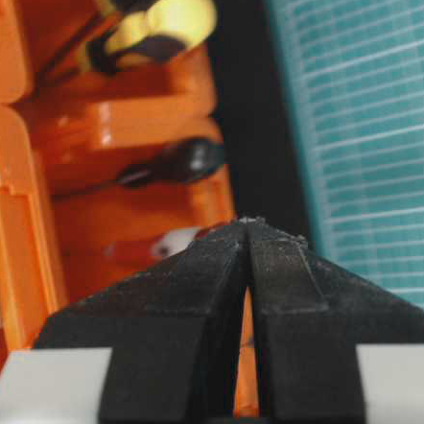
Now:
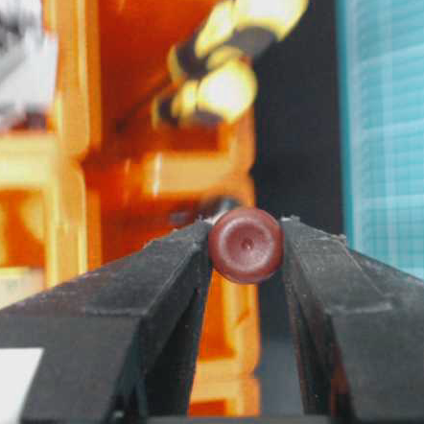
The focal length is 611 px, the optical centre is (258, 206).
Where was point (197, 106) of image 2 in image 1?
[144, 40]
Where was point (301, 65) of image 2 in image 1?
[235, 7]
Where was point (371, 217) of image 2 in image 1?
[333, 162]
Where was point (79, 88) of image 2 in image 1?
[4, 17]
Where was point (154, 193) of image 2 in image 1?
[106, 148]
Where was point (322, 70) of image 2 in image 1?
[260, 10]
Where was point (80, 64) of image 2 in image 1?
out of view
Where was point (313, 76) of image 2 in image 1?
[250, 17]
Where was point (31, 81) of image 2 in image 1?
out of view
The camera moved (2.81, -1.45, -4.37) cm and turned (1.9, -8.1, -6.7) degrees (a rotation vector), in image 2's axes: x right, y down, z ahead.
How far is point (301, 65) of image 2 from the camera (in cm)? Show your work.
In image 1: (235, 7)
Lens distortion: small
Corrected for the turn = (235, 7) rotated by (-1.9, 8.1, 6.7) degrees = (343, 32)
Shift in x = 343 - 301 = 42 px
Pixels from centre = 343 - 258 = 85 px
Depth = (focal length * move right - pixels from centre * move ahead) / shift = (611 * 2.81 - 85 * (-4.37)) / 42 = (1716.91 - (-371.45)) / 42 = 2088.36 / 42 = 49.7 cm
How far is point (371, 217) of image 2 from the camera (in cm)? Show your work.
In image 1: (333, 162)
Lens distortion: small
Corrected for the turn = (333, 162) rotated by (-1.9, 8.1, 6.7) degrees = (426, 196)
Shift in x = 426 - 371 = 55 px
Pixels from centre = 426 - 258 = 168 px
Depth = (focal length * move right - pixels from centre * move ahead) / shift = (611 * 2.81 - 168 * (-4.37)) / 55 = (1716.91 - (-734.16)) / 55 = 2451.07 / 55 = 44.6 cm
